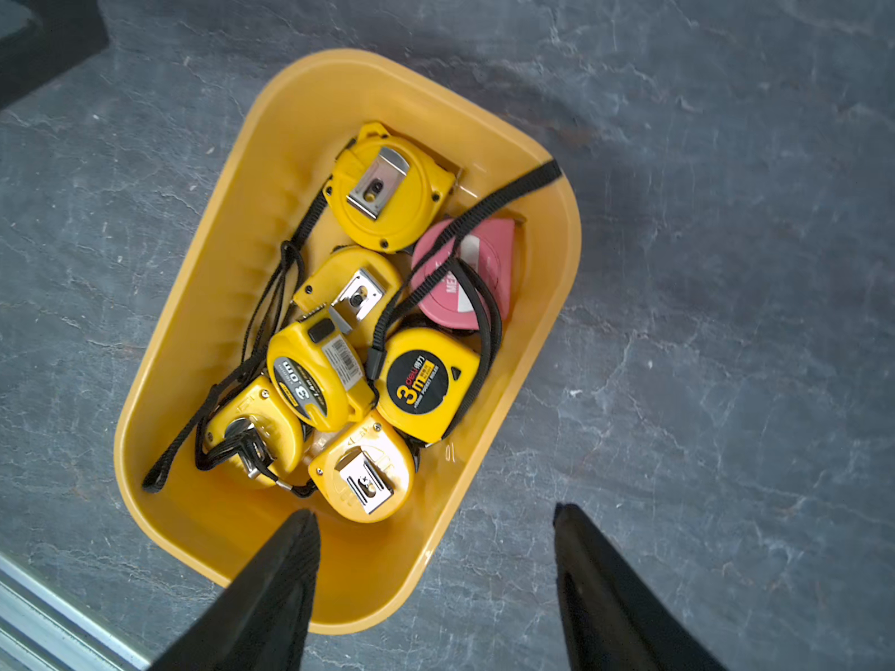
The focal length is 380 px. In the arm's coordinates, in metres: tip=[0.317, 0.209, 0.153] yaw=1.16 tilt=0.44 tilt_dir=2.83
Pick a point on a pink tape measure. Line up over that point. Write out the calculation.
Pink tape measure: pixel (487, 245)
Where the gripper would land: (444, 416)
Gap right in the picture ≈ 0.023 m
Gap up in the picture ≈ 0.090 m
Picture right, in the arm's axes = (cos(yaw), sin(yaw)) = (cos(1.16), sin(1.16)) = (0.399, 0.917)
Picture up, in the arm's axes = (-sin(yaw), cos(yaw)) = (-0.917, 0.399)
Move = gap right × picture right + gap up × picture up = 0.023 × (0.399, 0.917) + 0.090 × (-0.917, 0.399) = (-0.073, 0.057) m
Target = tip + move = (0.317, 0.209) + (-0.073, 0.057) = (0.244, 0.266) m
Length of the move = √((-0.073)² + 0.057²) = 0.093 m
Lined up to begin with (within 0.02 m)? 0.093 ≥ 0.02, so no
